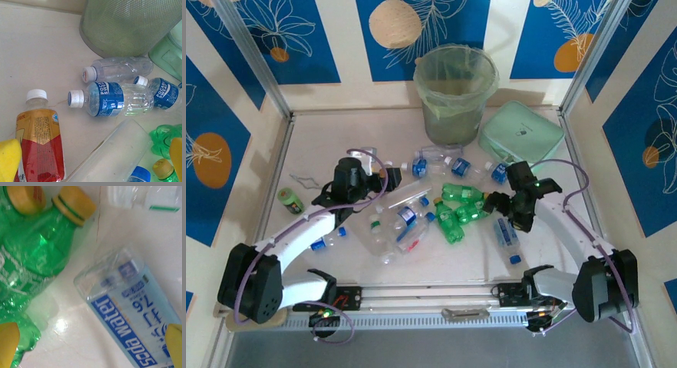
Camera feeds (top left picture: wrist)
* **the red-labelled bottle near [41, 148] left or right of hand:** left
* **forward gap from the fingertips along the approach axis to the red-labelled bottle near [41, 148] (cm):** 5.8
